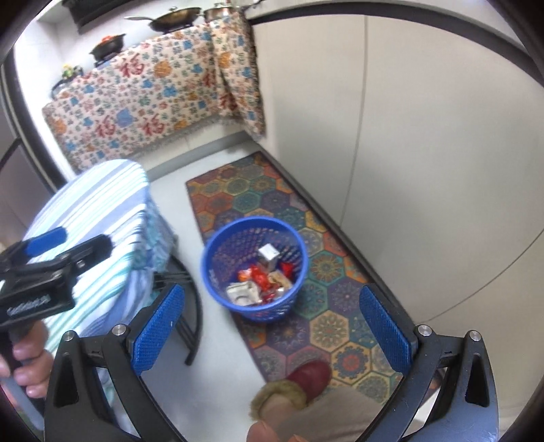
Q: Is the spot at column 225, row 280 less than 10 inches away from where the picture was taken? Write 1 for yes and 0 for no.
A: 0
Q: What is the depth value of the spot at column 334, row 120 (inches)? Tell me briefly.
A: Maybe 17.4 inches.
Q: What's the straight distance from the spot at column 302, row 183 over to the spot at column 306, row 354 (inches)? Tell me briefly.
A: Close to 22.9 inches.
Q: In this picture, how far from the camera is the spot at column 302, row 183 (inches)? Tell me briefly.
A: Estimated at 30.5 inches.
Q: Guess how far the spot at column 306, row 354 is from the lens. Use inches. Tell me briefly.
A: The camera is 19.5 inches from the spot at column 306, row 354.
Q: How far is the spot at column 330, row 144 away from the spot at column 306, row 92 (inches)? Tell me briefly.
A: Roughly 6.3 inches in a straight line.
